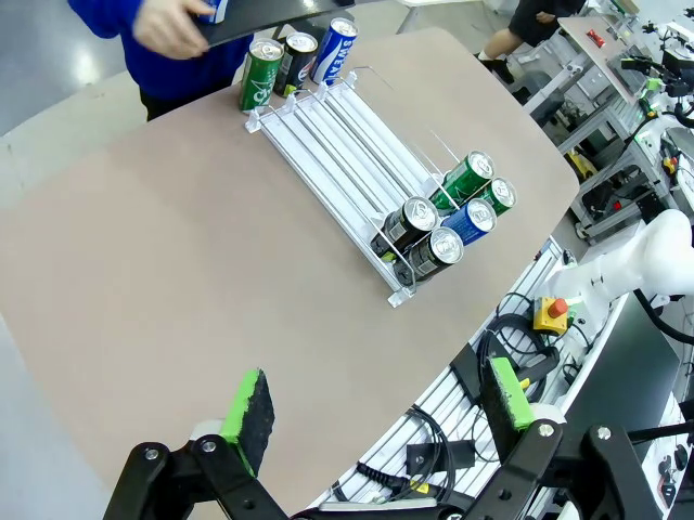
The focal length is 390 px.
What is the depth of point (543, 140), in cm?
91.6
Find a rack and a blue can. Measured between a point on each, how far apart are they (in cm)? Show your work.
Rack: pixel (355, 165), depth ~ 64.6 cm
Blue can: pixel (473, 221), depth ~ 51.7 cm
Difference across the image ~ 19.2 cm
Depth difference = 64.6 - 51.7 = 12.9 cm
Total distance = sqrt(difference across the image**2 + depth difference**2) = sqrt(19.2**2 + 12.9**2) = 23.1 cm
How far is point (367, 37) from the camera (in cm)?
213.7
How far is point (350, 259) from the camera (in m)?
0.591
